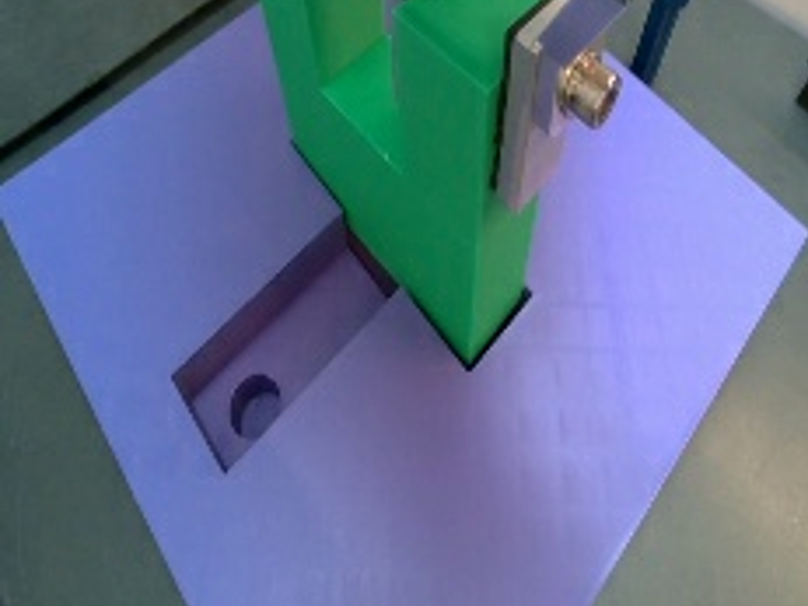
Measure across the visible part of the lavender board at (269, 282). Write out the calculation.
Physical span ≈ 24.4 cm
Endpoints: (53, 155), (650, 506)
Span in the image = √((650 - 53)² + (506 - 155)²) = 693 px
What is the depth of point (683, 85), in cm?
32.2
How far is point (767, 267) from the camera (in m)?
0.209
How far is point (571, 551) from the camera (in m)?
0.166
